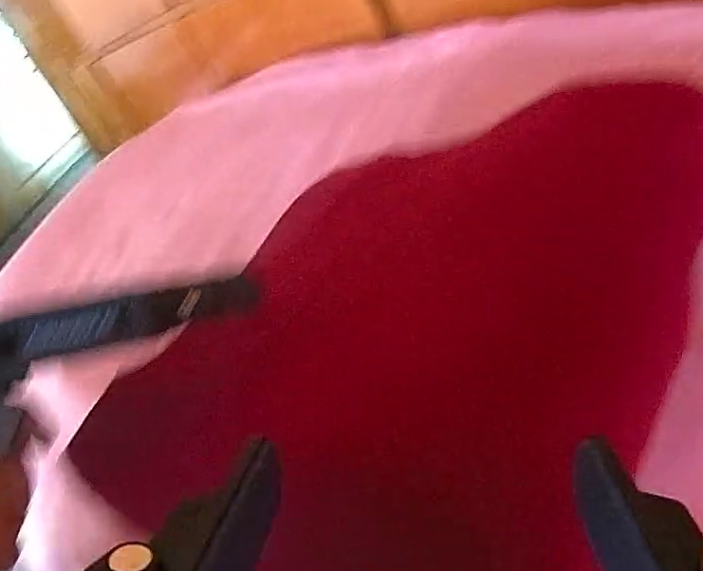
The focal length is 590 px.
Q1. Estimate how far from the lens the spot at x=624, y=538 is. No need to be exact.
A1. Around 8 centimeters.

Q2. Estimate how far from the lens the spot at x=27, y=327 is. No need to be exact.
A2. Around 15 centimeters.

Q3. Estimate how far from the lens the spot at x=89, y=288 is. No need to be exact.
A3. Around 49 centimeters.

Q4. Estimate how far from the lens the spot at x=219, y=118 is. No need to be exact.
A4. Around 65 centimeters.

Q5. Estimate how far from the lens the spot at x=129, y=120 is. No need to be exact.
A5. Around 109 centimeters.

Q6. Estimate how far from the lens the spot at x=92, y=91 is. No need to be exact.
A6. Around 109 centimeters.

